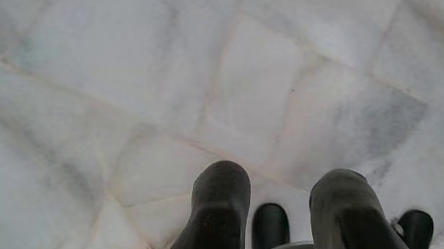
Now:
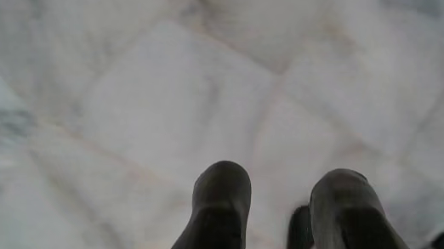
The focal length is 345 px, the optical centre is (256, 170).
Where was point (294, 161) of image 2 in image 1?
[262, 81]
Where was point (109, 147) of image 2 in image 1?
[64, 81]
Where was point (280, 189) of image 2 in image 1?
[250, 112]
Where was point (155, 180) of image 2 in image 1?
[117, 112]
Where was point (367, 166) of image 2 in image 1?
[336, 80]
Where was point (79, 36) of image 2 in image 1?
out of view
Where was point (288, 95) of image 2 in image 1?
[249, 15]
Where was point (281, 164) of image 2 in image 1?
[248, 86]
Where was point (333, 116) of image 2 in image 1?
[296, 33]
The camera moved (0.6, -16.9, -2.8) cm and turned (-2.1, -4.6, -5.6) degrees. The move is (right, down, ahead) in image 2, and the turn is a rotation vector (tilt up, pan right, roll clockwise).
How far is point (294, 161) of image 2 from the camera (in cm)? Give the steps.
Same point in image 1: (262, 81)
Lens distortion: small
With the camera's turn undone = (262, 81) rotated by (2.1, 4.6, 5.6) degrees = (299, 69)
Parallax in y = 69 - 161 = -92 px
Pixels from centre = 69 - 170 = -101 px
Depth = (focal length * move down - pixels from centre * move ahead) / parallax = (345 * (-16.9) - (-101) * (-2.8)) / (-92) = (-5830.5 - 282.8) / (-92) = -6113.3 / (-92) = 66.4 cm
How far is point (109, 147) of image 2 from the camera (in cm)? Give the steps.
Same point in image 1: (64, 81)
Lens distortion: small
With the camera's turn undone = (64, 81) rotated by (2.1, 4.6, 5.6) degrees = (107, 55)
Parallax in y = 55 - 147 = -92 px
Pixels from centre = 55 - 170 = -115 px
Depth = (focal length * move down - pixels from centre * move ahead) / parallax = (345 * (-16.9) - (-115) * (-2.8)) / (-92) = (-5830.5 - 322) / (-92) = -6152.5 / (-92) = 66.9 cm
